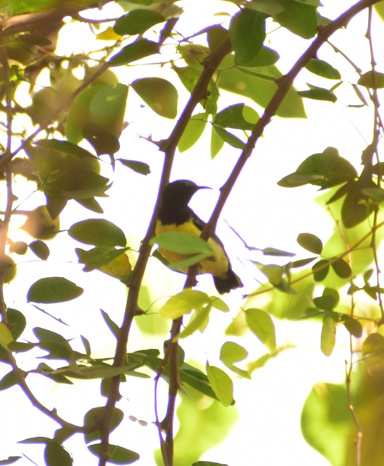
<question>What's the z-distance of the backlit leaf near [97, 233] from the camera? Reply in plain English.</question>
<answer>Measured from the camera, the backlit leaf near [97, 233] is 42.9 cm away.</answer>
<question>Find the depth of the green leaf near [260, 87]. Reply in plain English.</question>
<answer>The green leaf near [260, 87] lies at roughly 48.6 cm from the camera.</answer>
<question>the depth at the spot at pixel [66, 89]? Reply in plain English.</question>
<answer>From the lens, the spot at pixel [66, 89] is about 48.1 cm away.</answer>
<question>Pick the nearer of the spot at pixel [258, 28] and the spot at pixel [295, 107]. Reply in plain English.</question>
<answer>Comparing the spot at pixel [258, 28] with the spot at pixel [295, 107], the nearer to the camera is the spot at pixel [258, 28].</answer>
